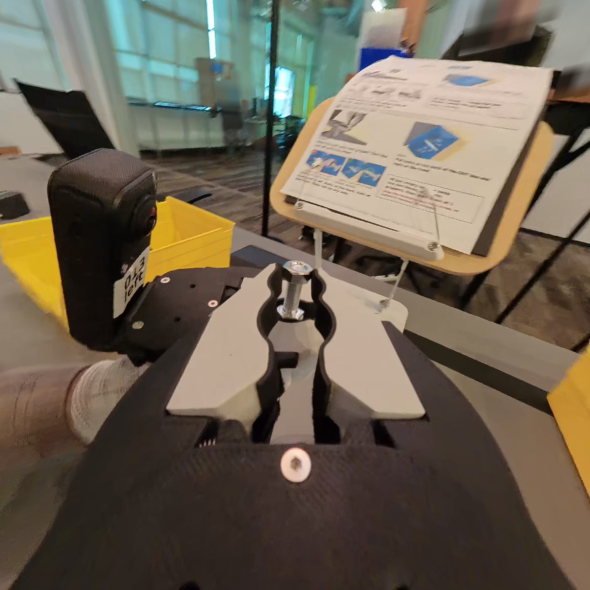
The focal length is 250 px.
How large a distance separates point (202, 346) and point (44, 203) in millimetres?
1112

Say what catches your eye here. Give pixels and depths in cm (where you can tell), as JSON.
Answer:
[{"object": "tilted wooden stand", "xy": [527, 175], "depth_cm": 30.5}, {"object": "grey table", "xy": [478, 351], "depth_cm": 41.7}, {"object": "yellow bin", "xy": [191, 230]}, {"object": "hex nut", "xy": [296, 267], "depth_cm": 14.7}]

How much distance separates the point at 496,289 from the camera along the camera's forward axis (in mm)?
2101

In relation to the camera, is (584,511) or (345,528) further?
(584,511)

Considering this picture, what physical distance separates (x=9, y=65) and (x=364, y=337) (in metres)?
5.70

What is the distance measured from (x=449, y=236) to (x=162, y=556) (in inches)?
14.32

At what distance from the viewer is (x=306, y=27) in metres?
4.50

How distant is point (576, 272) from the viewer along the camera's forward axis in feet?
8.56

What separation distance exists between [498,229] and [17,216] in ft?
3.70

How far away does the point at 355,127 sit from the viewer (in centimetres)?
39.2

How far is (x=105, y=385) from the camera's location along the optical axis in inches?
6.98

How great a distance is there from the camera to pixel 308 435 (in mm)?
276

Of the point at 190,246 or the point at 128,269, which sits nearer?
the point at 128,269

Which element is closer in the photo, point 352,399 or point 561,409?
point 352,399

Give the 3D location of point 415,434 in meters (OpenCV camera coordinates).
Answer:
(0.029, 0.033, 0.059)

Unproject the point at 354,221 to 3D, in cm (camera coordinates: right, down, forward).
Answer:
(8.0, -9.9, 33.2)

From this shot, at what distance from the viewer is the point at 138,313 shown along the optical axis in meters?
0.15

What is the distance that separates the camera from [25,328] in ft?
1.15
